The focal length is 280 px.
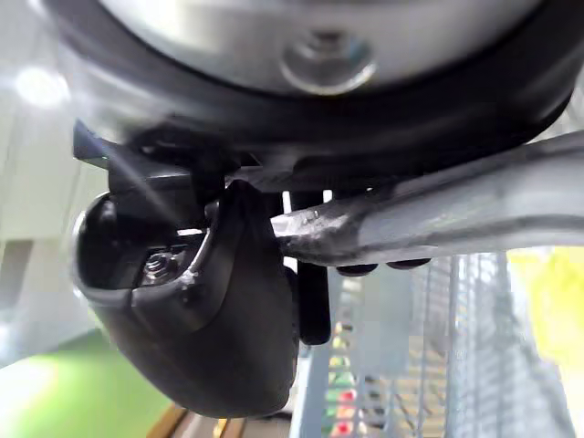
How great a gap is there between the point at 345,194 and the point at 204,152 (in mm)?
43

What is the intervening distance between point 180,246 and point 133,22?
0.043 metres

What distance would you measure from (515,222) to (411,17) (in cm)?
4.2

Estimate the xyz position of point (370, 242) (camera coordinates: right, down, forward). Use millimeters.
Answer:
(19, 5, 72)

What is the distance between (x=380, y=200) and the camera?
72 mm

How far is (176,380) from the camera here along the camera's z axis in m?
0.063

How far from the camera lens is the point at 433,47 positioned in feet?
0.150

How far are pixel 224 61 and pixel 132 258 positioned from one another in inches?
1.85

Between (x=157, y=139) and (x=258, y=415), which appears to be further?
(x=258, y=415)

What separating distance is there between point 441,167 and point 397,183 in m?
0.010

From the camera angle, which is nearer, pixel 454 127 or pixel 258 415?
pixel 454 127

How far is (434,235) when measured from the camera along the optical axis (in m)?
0.063

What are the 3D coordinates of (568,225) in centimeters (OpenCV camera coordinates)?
(5.0, 0.1, 5.0)

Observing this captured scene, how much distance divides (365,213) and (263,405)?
62 mm

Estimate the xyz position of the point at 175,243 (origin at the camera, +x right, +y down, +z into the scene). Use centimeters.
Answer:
(-2.9, 0.5, 6.6)

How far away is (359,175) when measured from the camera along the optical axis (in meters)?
0.070

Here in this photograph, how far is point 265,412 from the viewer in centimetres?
8.2

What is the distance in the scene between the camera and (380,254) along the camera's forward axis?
7.2 cm

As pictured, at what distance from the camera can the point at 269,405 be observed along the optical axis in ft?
0.262

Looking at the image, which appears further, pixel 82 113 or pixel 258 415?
pixel 258 415

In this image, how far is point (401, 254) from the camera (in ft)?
0.227
